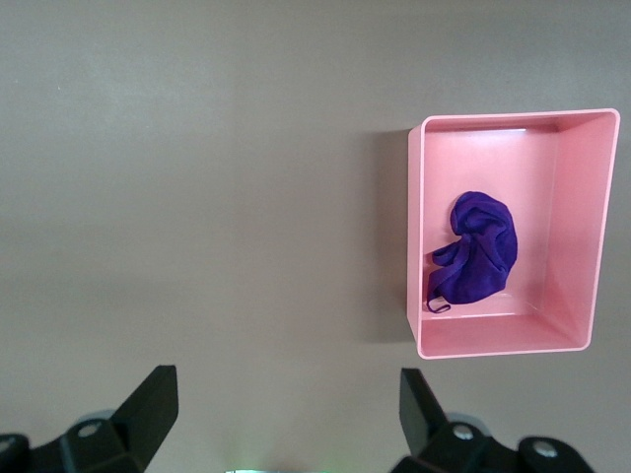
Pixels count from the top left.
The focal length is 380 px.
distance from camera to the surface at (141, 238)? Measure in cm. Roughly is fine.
58 cm
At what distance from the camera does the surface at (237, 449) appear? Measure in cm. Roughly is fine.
67 cm
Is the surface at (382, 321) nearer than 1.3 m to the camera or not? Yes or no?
Yes
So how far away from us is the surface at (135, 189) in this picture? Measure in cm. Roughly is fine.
56 cm
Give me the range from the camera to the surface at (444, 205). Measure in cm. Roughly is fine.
57 cm
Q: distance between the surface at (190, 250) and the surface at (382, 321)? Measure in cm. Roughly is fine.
32 cm
